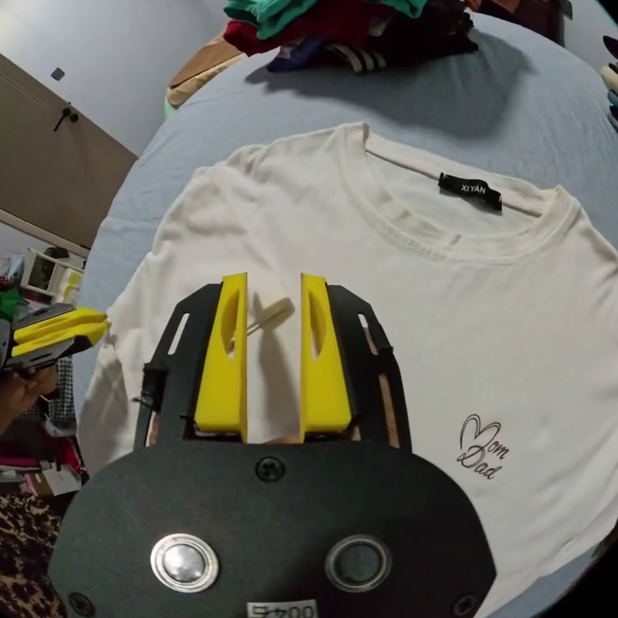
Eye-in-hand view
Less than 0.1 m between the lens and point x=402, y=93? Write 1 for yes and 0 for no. 0
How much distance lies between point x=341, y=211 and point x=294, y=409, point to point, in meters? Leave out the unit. 0.171
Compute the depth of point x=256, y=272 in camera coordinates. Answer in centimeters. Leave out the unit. 21.1
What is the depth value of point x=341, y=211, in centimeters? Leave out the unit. 20.1
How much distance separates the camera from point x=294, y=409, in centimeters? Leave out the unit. 18.0
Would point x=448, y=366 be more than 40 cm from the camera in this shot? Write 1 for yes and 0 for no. 0
